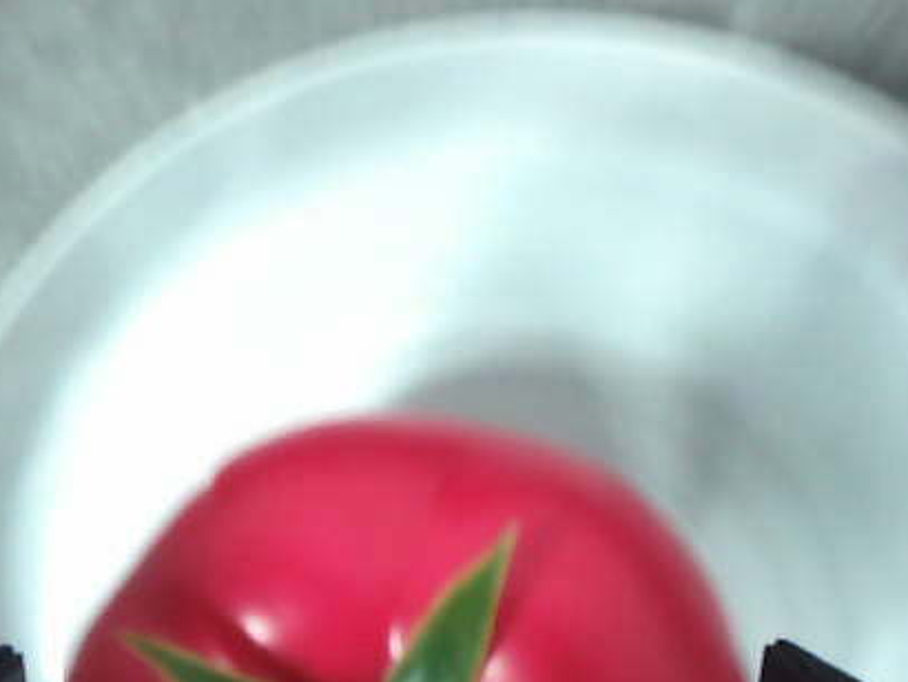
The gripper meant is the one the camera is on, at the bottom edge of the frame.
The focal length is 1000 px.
Input: by how far is the plate @ (333, 262) above or below the gripper axis in the wrist cam image
Answer in inches.
Output: Up: 1.6 inches
Input: In the left-right direction, how far is the plate @ (333, 262) from the fingers (inches)?
Output: Left: 0.4 inches
Input: What's the image-vertical offset of the tomato @ (390, 654) from the gripper's line in the wrist camera (inches)?
Output: Up: 0.6 inches
Input: Along the approach vector, what's the offset from the TCP to the plate @ (333, 262) (inches)?
Output: 2.1 inches
Input: What's the z-distance of the tomato @ (390, 654) from the camera (inches)?
Output: 3.9 inches
